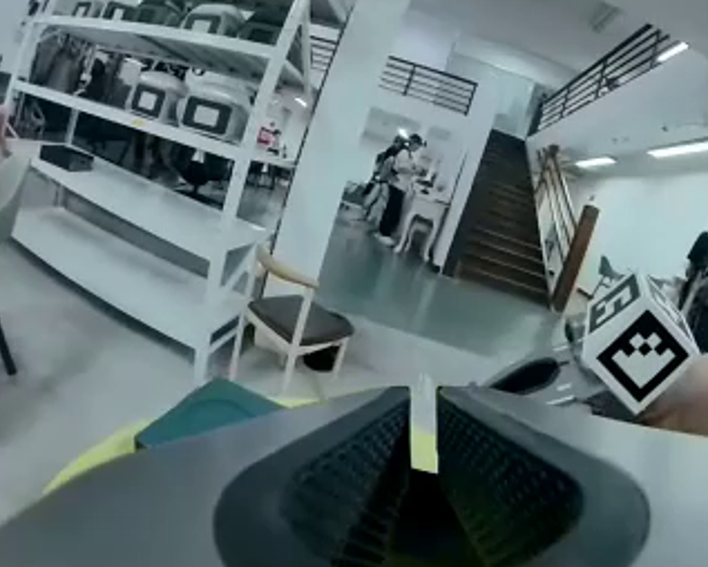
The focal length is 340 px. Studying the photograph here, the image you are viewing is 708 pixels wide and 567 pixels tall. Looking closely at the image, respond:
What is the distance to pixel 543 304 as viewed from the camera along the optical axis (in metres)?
3.470

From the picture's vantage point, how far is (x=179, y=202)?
6.126 feet

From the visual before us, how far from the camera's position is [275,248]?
1.794 m

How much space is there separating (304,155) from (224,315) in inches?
36.22

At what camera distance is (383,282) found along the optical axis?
2.708 metres

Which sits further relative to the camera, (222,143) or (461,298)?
(461,298)

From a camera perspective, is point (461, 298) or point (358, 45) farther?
point (461, 298)

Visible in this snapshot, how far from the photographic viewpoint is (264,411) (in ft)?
1.368

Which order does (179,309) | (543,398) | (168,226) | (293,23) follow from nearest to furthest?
1. (543,398)
2. (293,23)
3. (168,226)
4. (179,309)

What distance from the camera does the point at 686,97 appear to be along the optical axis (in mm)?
1811

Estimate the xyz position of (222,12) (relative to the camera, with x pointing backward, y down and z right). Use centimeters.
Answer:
(-129.0, -123.6, -69.3)

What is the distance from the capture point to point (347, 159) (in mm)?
1660

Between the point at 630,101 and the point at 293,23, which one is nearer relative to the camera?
the point at 293,23

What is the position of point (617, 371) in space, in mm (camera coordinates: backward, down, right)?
(-194, 70, 180)

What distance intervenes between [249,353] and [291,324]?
1.958ft

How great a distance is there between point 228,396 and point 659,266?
4574 mm

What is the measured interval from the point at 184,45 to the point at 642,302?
6.524 ft

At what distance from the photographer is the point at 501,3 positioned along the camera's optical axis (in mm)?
4393

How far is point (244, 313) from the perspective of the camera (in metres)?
1.484

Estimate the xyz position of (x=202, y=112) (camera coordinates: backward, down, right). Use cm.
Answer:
(-141.5, -75.0, -72.8)

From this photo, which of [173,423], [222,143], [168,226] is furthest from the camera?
[168,226]

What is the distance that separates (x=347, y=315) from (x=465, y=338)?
2.506 ft

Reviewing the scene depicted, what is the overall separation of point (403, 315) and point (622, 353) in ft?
6.520
